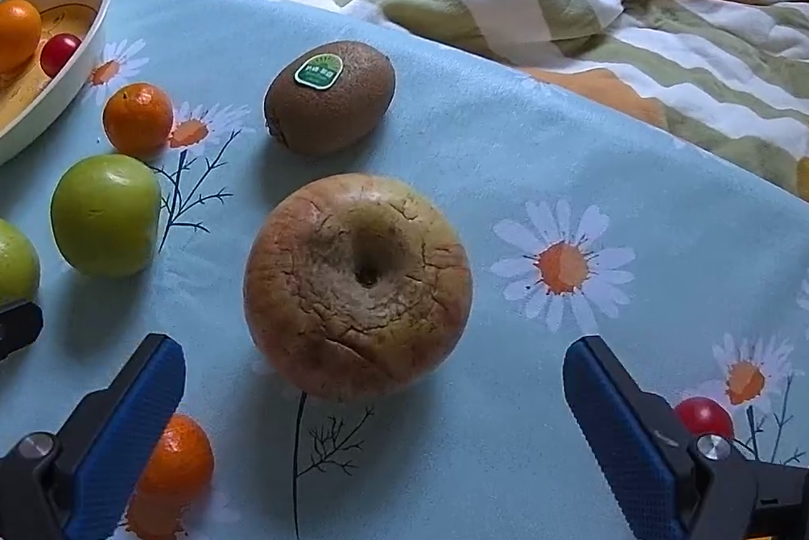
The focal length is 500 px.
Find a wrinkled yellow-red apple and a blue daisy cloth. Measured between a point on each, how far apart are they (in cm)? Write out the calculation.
Wrinkled yellow-red apple: at (357, 286), depth ≈ 13.9 cm
Blue daisy cloth: at (449, 504), depth ≈ 15.0 cm
Offset across the image ≈ 8.8 cm
Depth offset = 15.0 - 13.9 = 1.1 cm
Total distance = sqrt(offset across the image^2 + depth offset^2) = sqrt(8.8^2 + 1.1^2) = 8.9 cm
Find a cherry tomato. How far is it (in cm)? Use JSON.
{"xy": [703, 417], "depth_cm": 13.2}
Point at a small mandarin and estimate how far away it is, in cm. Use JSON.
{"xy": [179, 455], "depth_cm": 14.2}
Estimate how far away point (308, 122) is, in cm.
20.5
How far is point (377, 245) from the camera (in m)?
0.14
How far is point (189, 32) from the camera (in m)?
0.29
